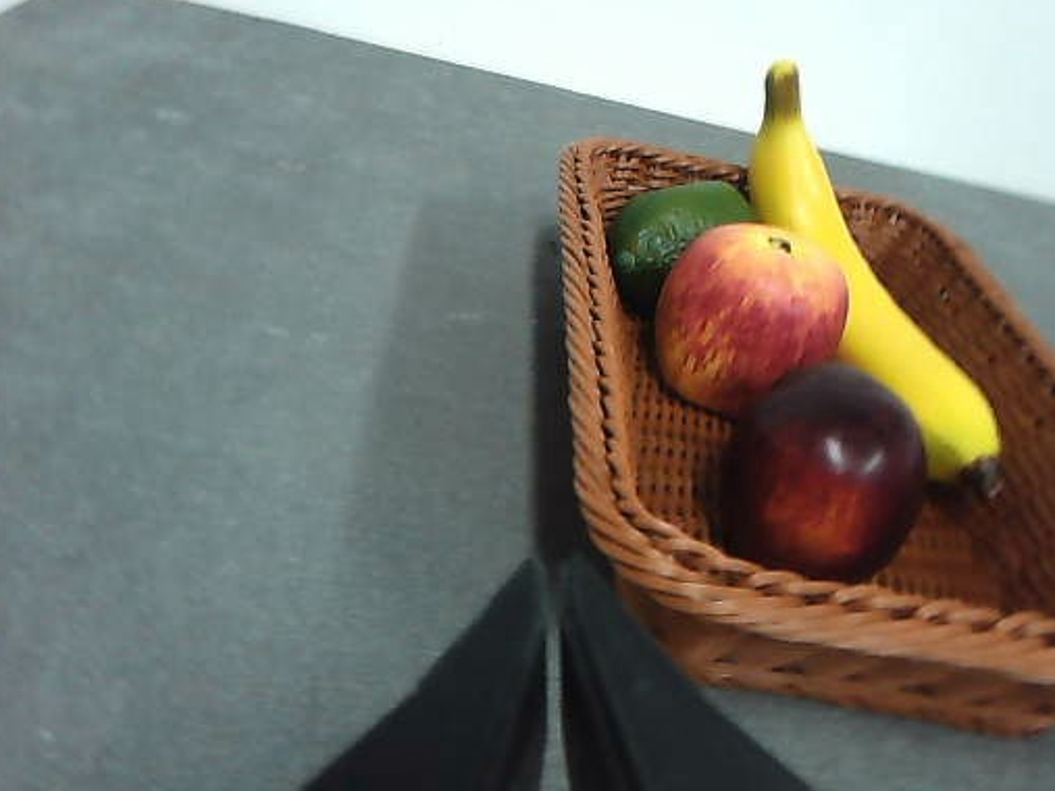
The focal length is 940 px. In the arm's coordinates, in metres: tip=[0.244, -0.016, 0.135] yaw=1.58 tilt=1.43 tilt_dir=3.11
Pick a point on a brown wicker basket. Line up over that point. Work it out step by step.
Brown wicker basket: pixel (1004, 640)
Where the gripper would land: below the image
Offset right in the image ≈ 0.122 m
Offset up in the image ≈ 0.072 m
Image right, in the arm's axes = (cos(yaw), sin(yaw)) = (cos(1.58), sin(1.58)) = (-0.009, 1.000)
Image up, in the arm's axes = (-sin(yaw), cos(yaw)) = (-1.000, -0.009)
Move = offset right × image right + offset up × image up = 0.122 × (-0.009, 1.000) + 0.072 × (-1.000, -0.009) = (-0.073, 0.121) m
Goal = tip + move = (0.244, -0.016) + (-0.073, 0.121) = (0.171, 0.105) m
Length of the move = √((-0.073)² + 0.121²) = 0.141 m
Lined up before moving (within 0.02 m)? 0.141 ≥ 0.02, so no
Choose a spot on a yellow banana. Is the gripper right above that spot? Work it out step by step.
Yellow banana: pixel (883, 342)
Where the gripper would land: below the image
Offset right in the image ≈ 0.145 m
Offset up in the image ≈ 0.234 m
Image right, in the arm's axes = (cos(yaw), sin(yaw)) = (cos(1.58), sin(1.58)) = (-0.009, 1.000)
Image up, in the arm's axes = (-sin(yaw), cos(yaw)) = (-1.000, -0.009)
Move = offset right × image right + offset up × image up = 0.145 × (-0.009, 1.000) + 0.234 × (-1.000, -0.009) = (-0.235, 0.143) m
Goal = tip + move = (0.244, -0.016) + (-0.235, 0.143) = (0.009, 0.127) m
Length of the move = √((-0.235)² + 0.143²) = 0.275 m
Lined up (within 0.02 m)? 0.275 ≥ 0.02, so no
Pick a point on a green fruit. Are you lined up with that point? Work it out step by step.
Green fruit: pixel (660, 221)
Where the gripper would land: below the image
Offset right in the image ≈ 0.057 m
Offset up in the image ≈ 0.283 m
Image right, in the arm's axes = (cos(yaw), sin(yaw)) = (cos(1.58), sin(1.58)) = (-0.009, 1.000)
Image up, in the arm's axes = (-sin(yaw), cos(yaw)) = (-1.000, -0.009)
Move = offset right × image right + offset up × image up = 0.057 × (-0.009, 1.000) + 0.283 × (-1.000, -0.009) = (-0.284, 0.054) m
Goal = tip + move = (0.244, -0.016) + (-0.284, 0.054) = (-0.040, 0.038) m
Length of the move = √((-0.284)² + 0.054²) = 0.289 m
Lined up (within 0.02 m)? 0.289 ≥ 0.02, so no
